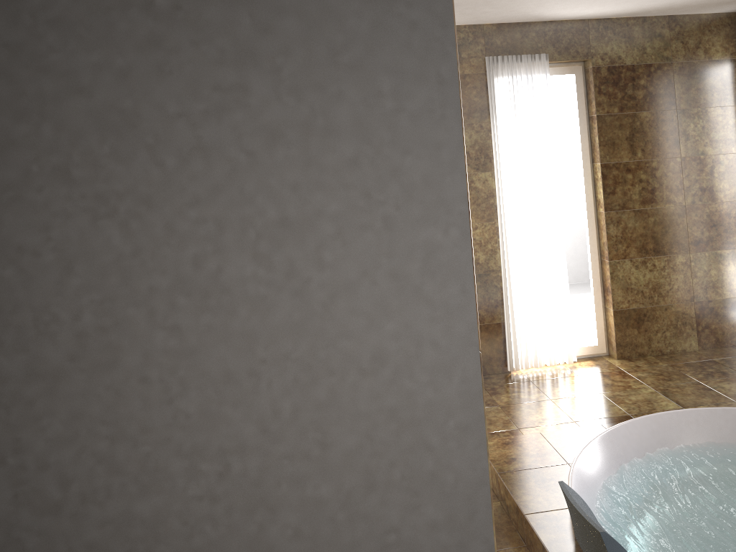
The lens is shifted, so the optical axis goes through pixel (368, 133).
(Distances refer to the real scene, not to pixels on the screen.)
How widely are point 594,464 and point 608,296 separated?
77.4 inches

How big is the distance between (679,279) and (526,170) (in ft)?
4.66

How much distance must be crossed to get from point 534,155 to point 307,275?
4184mm

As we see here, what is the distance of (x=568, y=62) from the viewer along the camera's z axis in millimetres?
4660

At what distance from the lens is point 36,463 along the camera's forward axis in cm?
48

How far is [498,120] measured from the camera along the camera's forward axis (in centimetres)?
447

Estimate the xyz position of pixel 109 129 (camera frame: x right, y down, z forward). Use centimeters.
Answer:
(-21, 0, 49)

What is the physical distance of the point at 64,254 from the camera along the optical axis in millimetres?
487

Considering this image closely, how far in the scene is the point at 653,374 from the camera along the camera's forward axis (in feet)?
13.7

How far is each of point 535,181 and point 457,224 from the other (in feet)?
13.5

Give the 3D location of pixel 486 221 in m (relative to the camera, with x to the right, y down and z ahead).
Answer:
(0.84, 0.63, 4.44)

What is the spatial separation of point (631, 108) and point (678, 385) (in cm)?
191

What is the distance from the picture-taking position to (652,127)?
4619 mm

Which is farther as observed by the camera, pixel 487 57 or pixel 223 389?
pixel 487 57

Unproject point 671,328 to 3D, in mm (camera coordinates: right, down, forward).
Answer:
(2231, 1432, 4563)

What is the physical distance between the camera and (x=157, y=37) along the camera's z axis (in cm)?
50

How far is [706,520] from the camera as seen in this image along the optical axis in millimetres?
2427

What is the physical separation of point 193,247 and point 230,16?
0.19 meters

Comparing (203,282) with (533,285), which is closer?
(203,282)

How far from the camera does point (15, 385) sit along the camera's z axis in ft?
1.57
